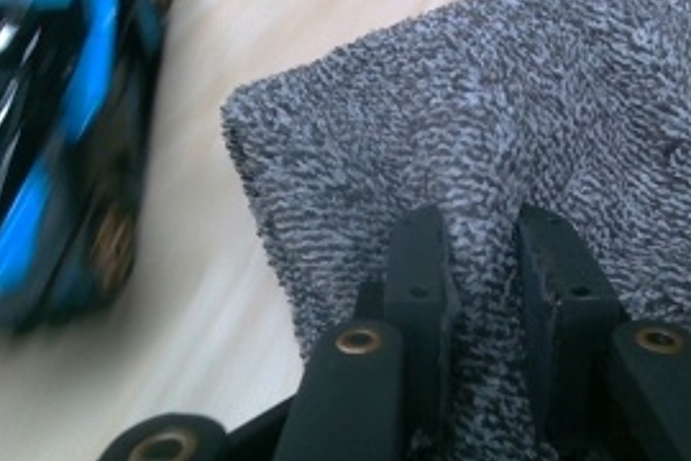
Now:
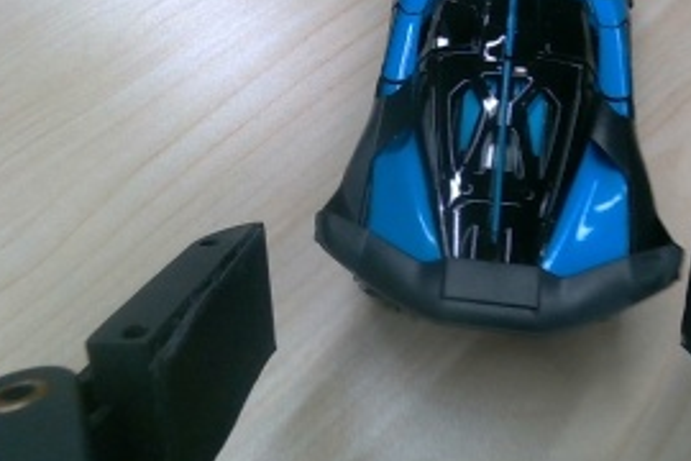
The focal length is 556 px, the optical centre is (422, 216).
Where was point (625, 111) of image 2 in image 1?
[85, 119]
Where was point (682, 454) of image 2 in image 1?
hidden
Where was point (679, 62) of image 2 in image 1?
[235, 39]
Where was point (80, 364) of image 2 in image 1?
out of view
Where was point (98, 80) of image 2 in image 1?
out of view
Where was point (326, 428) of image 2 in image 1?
out of view
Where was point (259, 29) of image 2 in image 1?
out of view
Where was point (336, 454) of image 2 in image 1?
out of view
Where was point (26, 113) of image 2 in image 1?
out of view
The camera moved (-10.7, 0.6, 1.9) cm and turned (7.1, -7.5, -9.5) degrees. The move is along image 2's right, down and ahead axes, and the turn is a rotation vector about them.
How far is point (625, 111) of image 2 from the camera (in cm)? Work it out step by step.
Match in image 1: (85, 119)
Lens distortion: small
Corrected for the turn = (85, 119) rotated by (-7.1, 7.5, 9.5) degrees = (196, 149)
Disparity in x = 196 - 625 = -429 px
Pixels from centre = 196 - 422 = -226 px
Depth = (focal length * move right - pixels from centre * move ahead) / disparity = (556 * (-10.7) - (-226) * 1.9) / (-429) = (-5949.2 - (-429.4)) / (-429) = -5519.8 / (-429) = 12.9 cm
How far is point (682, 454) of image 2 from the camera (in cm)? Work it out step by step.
Match in image 1: hidden, so can't triangulate
Estimated depth: about 11.4 cm
